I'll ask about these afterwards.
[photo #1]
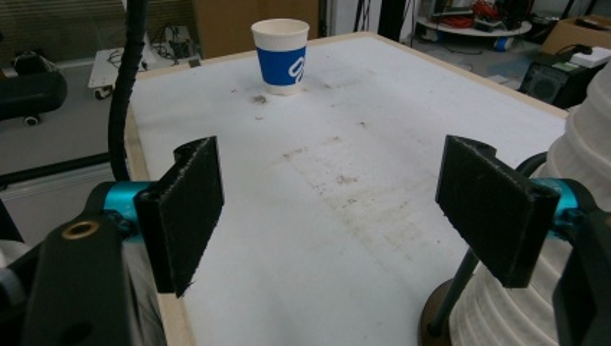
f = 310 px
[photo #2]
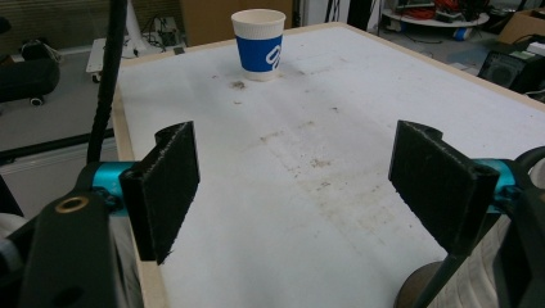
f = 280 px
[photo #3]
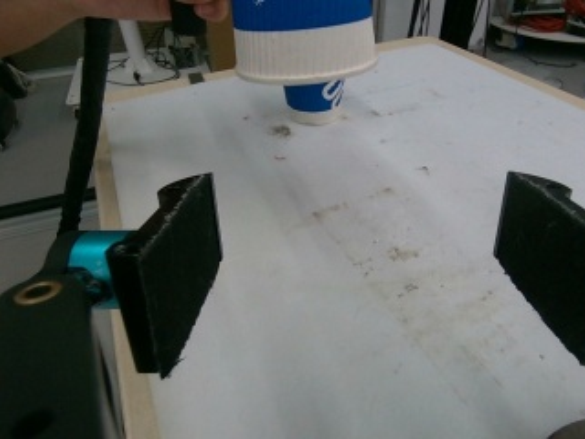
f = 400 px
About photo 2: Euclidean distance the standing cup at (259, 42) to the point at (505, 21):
332.6cm
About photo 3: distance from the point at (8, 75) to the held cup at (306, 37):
276.6cm
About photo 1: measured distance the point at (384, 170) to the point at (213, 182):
25.8cm
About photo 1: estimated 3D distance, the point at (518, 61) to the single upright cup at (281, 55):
283.7cm
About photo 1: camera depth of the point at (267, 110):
43.8cm
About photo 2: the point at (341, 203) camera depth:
25.9cm
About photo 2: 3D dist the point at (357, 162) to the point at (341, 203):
6.3cm
